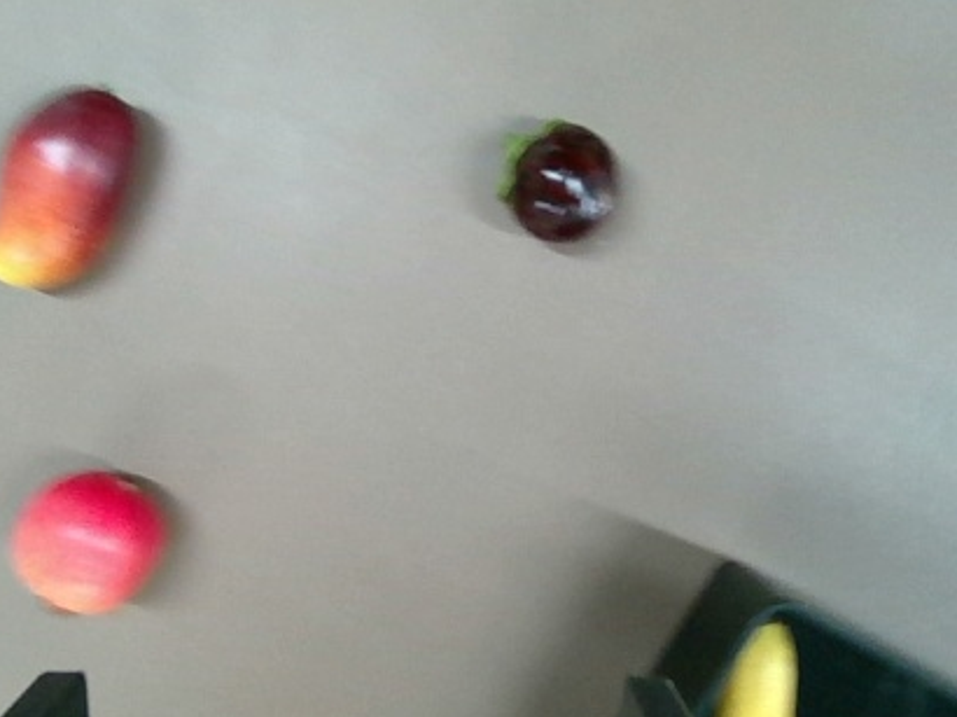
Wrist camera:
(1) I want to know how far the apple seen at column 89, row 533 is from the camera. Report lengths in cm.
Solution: 48.9 cm or so.
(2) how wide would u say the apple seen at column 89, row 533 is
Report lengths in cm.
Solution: That'd be about 7.5 cm.
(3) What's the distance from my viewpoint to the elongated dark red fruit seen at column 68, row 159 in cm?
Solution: Looks like 47.6 cm.
